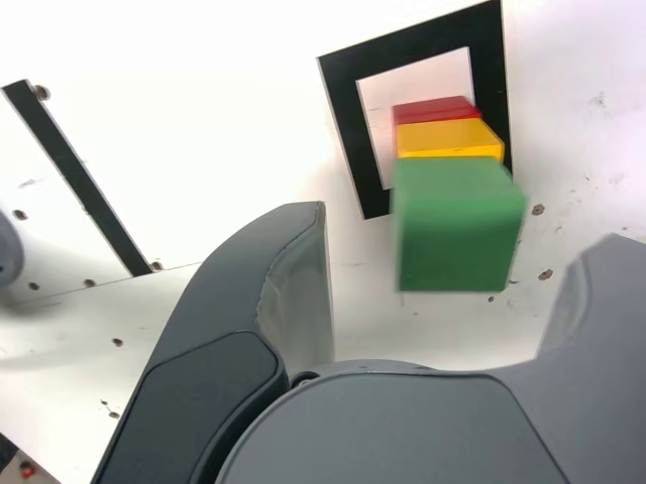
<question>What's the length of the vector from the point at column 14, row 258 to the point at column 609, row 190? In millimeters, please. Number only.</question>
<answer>426</answer>
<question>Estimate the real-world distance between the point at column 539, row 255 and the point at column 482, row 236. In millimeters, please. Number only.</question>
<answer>170</answer>
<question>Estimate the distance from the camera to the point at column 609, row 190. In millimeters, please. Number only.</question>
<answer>245</answer>
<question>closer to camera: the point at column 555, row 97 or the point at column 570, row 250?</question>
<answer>point at column 555, row 97</answer>
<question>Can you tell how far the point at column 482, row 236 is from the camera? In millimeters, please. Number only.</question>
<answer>135</answer>
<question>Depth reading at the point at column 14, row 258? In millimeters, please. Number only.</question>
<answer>303</answer>
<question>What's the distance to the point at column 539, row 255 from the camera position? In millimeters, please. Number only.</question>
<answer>274</answer>
